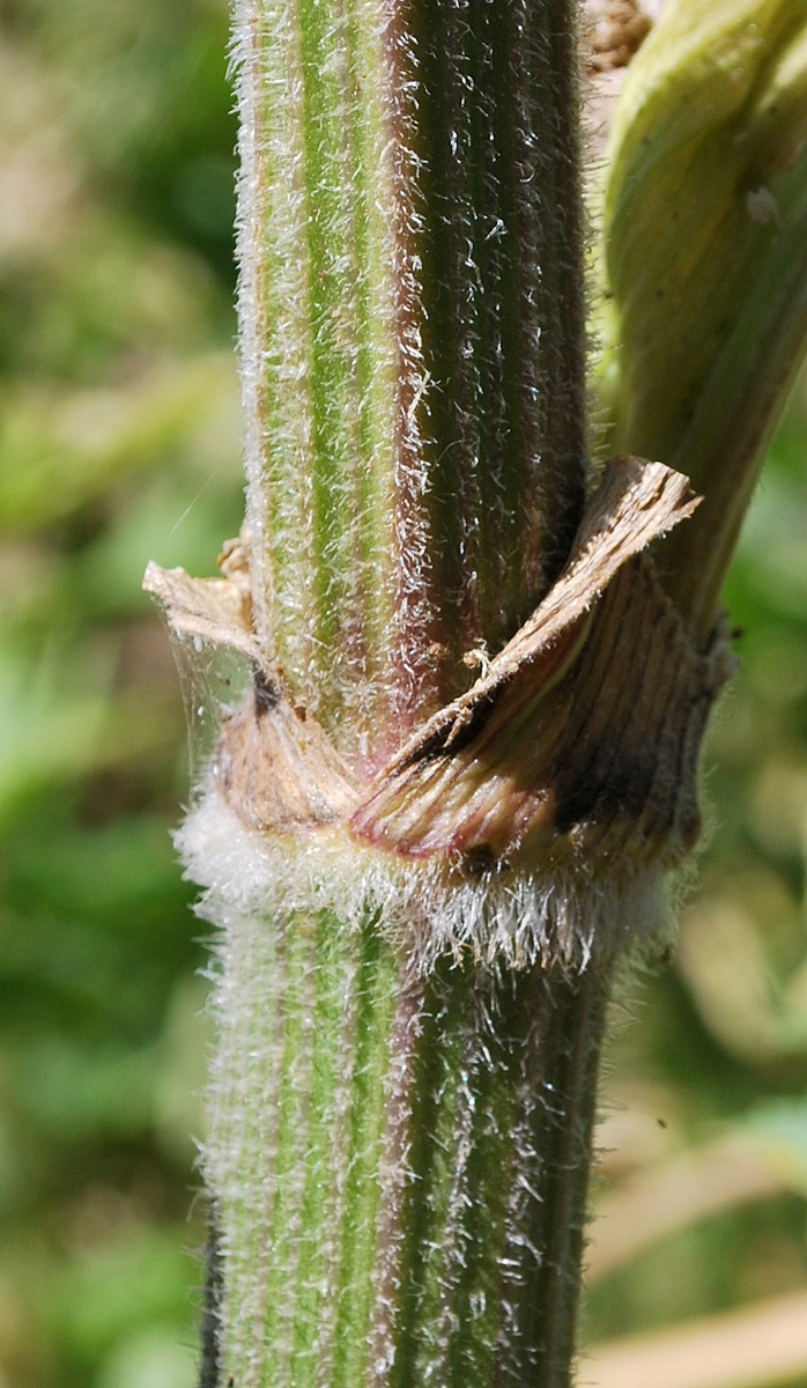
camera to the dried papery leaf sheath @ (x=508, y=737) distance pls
around 16.0 centimeters
